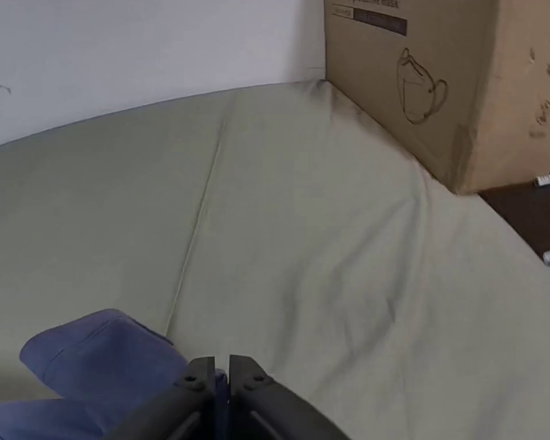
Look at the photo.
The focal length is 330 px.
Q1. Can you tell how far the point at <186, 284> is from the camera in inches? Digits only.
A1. 13.3

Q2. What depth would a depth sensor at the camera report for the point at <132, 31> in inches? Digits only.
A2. 27.4

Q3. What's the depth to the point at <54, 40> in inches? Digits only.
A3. 25.1

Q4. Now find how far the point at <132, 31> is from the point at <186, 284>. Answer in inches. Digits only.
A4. 28.0

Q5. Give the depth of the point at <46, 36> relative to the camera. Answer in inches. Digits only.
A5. 24.5

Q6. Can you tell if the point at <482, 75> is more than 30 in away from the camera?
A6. nope

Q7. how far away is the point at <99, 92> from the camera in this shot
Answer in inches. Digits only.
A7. 30.2

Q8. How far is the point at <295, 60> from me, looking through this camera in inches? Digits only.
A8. 33.9

